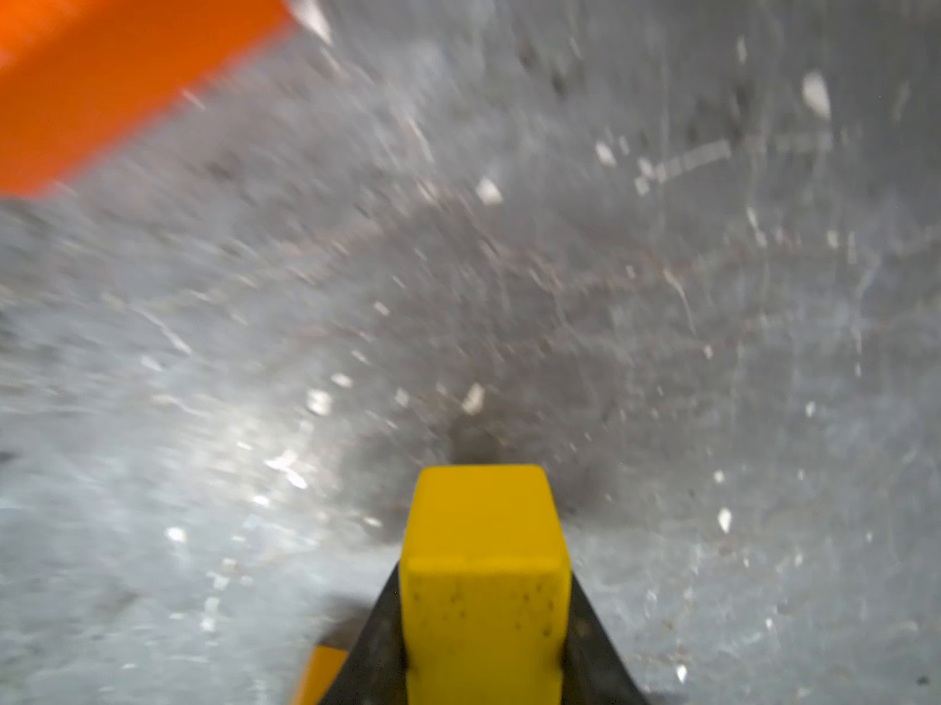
Aligning with the yellow block seen at (484, 559). Lateral correction? Vertical correction?
Answer:
Left: 0.2 cm and up: 2.8 cm
Which way must you shift to be aligned with the orange bar seen at (26, 111): left or right?
Answer:
Left
